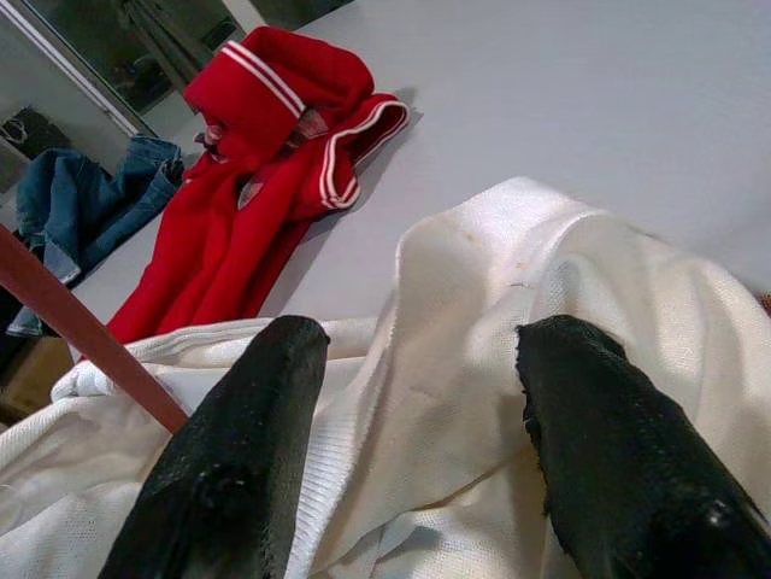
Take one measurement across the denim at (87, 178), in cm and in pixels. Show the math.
Physical size: about 14.9 cm
Endpoints: (63, 149), (133, 233)
Size in the image = sqrt((133 - 63)^2 + (233 - 149)^2) = 109 px
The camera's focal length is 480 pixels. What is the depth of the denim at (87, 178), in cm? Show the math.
Distance = focal length * physical size / size in the image = 480 * 14.9 / 109 = 65.6 cm
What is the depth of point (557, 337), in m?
0.09
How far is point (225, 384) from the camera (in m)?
0.07
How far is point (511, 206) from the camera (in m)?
0.16
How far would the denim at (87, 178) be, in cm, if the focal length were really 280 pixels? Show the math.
Distance = focal length * physical size / size in the image = 280 * 14.9 / 109 = 38.3 cm
